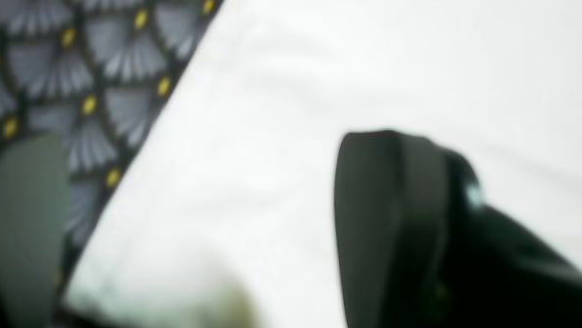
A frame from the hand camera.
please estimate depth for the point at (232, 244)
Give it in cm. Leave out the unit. 18
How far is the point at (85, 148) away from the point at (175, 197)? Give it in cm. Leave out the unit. 4
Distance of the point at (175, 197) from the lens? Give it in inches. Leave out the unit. 7
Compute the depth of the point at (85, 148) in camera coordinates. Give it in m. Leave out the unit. 0.18
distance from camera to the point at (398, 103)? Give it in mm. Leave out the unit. 219
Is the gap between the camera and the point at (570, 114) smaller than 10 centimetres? no
